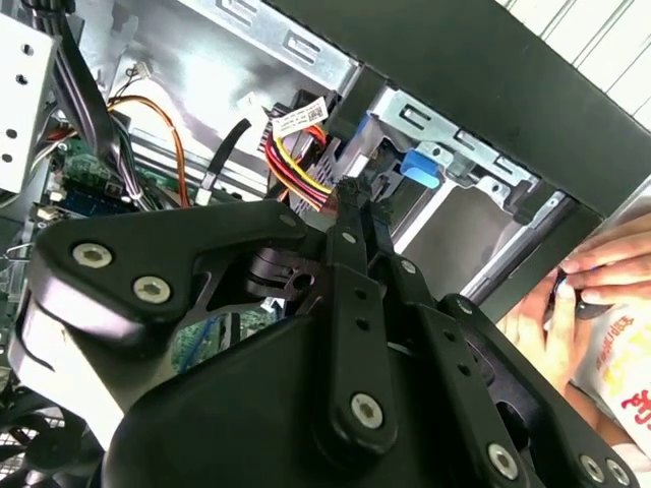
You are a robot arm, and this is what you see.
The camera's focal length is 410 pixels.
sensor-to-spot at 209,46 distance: 0.272 m
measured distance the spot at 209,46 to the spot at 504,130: 0.212 m
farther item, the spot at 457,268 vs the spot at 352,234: The spot at 457,268
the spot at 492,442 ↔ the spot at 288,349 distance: 0.039 m
